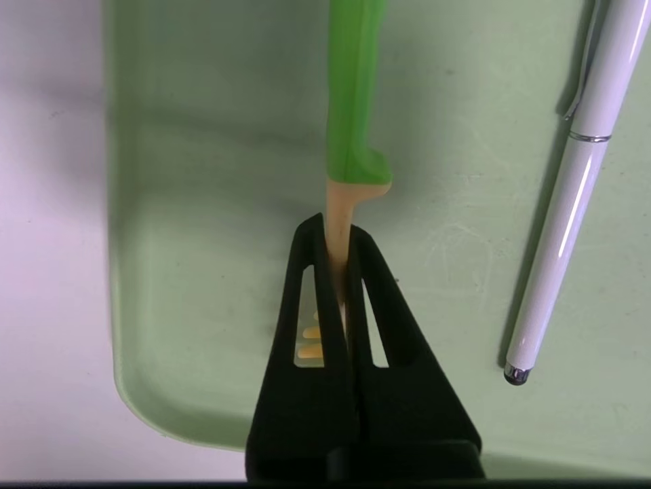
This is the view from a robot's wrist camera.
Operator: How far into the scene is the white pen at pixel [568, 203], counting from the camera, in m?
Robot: 0.125
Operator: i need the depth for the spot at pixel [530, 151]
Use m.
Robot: 0.124
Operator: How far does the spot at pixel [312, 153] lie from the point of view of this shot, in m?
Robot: 0.123
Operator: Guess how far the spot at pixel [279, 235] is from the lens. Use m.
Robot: 0.136
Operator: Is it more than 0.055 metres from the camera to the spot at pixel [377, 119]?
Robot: Yes
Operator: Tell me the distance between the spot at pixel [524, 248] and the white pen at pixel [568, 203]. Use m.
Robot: 0.020
